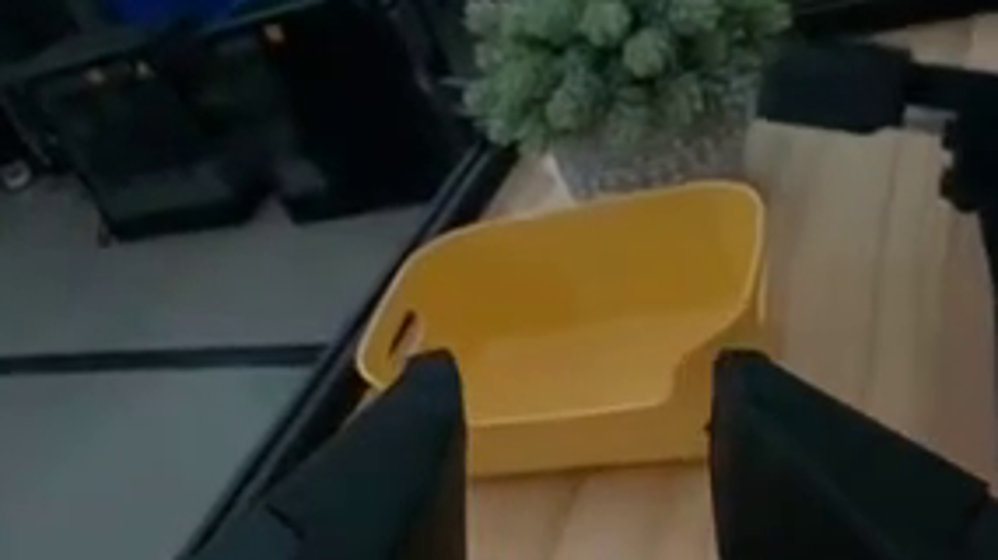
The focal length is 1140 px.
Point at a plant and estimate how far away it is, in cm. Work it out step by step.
Location: (625, 33)
Edge pixels: (470, 28), (786, 28)
Span in the image = 786 - 470 = 316 px
Physical span ~ 14.1 cm
Distance from the camera = focal length * physical span / span in the image = 1140 * 14.1 / 316 = 50.9 cm
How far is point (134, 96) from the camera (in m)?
2.889
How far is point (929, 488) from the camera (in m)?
0.075
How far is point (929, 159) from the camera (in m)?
0.513
